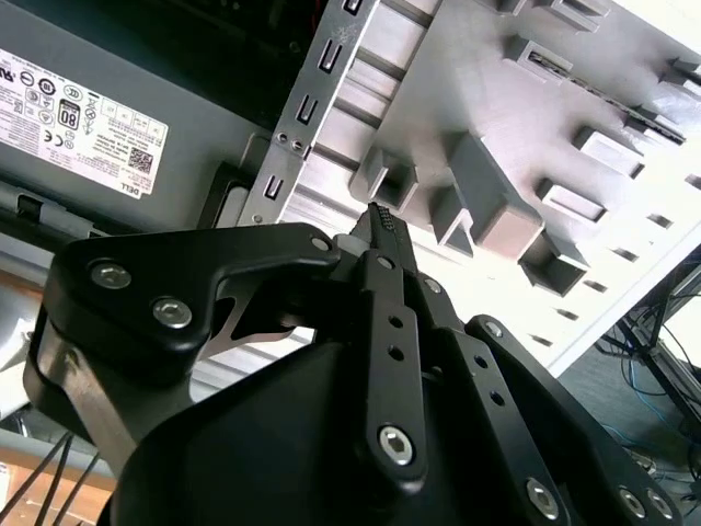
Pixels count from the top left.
Query: Please determine how far apart the spot at pixel 243,18 and the spot at pixel 280,253 are. (in inches)
Result: 10.0 inches
Query: What's the depth to the spot at pixel 70,106? (in inches)
Result: 7.5 inches
Query: Tell me how far into the scene the spot at pixel 547,430 sits, measured from the camera. (in inches)
Result: 3.8 inches
